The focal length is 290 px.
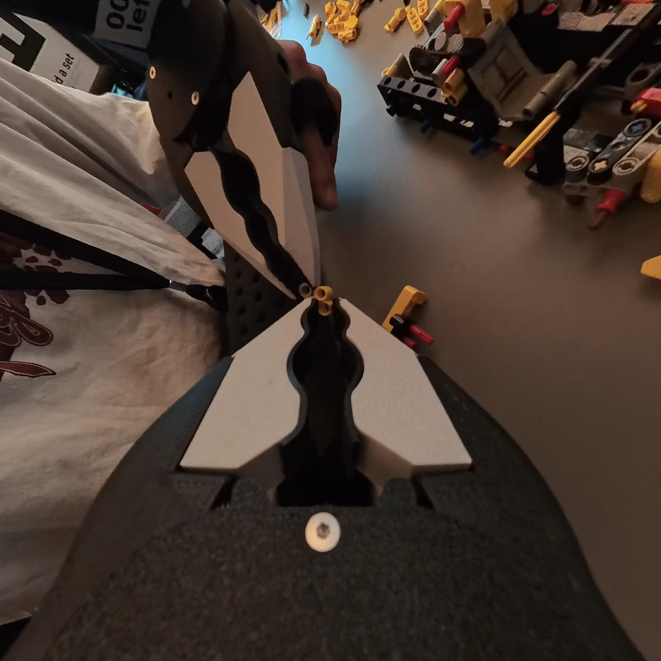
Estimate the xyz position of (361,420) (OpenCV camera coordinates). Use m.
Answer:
(0.008, 0.023, 0.074)

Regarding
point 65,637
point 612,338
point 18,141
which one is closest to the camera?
point 65,637

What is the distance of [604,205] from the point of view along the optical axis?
4.73 inches

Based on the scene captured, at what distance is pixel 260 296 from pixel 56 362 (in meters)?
0.159

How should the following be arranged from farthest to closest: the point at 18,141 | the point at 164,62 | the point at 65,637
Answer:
the point at 18,141, the point at 164,62, the point at 65,637

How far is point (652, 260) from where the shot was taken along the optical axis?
0.115m

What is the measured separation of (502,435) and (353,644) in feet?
0.172

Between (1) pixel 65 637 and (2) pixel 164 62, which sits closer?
(1) pixel 65 637

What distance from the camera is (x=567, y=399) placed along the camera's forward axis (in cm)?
12.6

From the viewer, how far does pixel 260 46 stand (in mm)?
130

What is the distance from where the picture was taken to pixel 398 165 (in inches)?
8.62

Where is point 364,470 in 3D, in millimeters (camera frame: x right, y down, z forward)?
(9, 35, 73)

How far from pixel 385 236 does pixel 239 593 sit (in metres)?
0.204

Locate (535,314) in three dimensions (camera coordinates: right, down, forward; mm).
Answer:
(99, -8, 141)

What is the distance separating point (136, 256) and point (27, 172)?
9.4 cm

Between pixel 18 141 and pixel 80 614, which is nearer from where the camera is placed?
pixel 80 614

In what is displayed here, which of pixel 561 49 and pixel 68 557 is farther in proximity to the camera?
pixel 561 49

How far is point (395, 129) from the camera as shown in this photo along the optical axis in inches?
9.06

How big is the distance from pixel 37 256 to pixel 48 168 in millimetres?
99

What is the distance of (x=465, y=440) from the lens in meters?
0.069

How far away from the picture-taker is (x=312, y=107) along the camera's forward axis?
0.496 feet

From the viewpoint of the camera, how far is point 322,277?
9.44 inches

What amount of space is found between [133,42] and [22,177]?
0.163m
